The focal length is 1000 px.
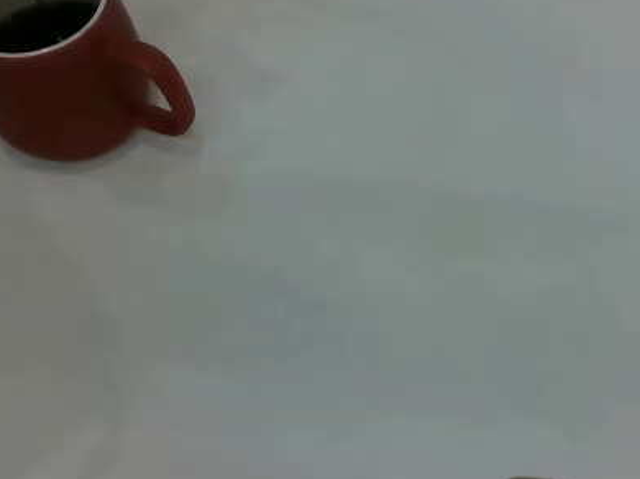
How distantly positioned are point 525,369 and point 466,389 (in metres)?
0.032

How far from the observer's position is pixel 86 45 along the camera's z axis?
51.2cm

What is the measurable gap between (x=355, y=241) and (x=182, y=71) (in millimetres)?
158

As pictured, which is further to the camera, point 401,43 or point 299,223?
point 401,43

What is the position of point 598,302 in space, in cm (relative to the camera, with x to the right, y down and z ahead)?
(14.6, 3.3, 51.7)

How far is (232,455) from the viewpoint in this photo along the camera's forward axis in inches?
18.95

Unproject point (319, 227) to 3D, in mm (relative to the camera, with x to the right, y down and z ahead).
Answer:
(0, -7, 548)

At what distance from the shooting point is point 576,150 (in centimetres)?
56.9

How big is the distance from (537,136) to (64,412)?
30.0 centimetres

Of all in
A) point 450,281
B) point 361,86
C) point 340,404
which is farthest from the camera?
point 361,86

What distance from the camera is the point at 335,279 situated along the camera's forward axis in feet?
1.739

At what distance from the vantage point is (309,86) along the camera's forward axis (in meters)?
0.599

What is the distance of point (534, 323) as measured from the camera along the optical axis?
51.2cm

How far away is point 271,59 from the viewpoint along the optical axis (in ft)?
2.003

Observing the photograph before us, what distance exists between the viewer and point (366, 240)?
1.779 ft

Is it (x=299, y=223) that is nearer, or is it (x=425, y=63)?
(x=299, y=223)

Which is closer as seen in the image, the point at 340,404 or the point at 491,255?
the point at 340,404

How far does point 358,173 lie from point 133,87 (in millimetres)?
131

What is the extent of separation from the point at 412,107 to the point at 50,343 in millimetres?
243

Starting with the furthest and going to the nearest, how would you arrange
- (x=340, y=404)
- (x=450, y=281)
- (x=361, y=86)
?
(x=361, y=86) → (x=450, y=281) → (x=340, y=404)

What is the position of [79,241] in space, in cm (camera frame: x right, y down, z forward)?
(-12.9, 0.2, 54.8)

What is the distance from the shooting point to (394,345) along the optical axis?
509 millimetres

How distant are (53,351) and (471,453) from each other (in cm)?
21.6
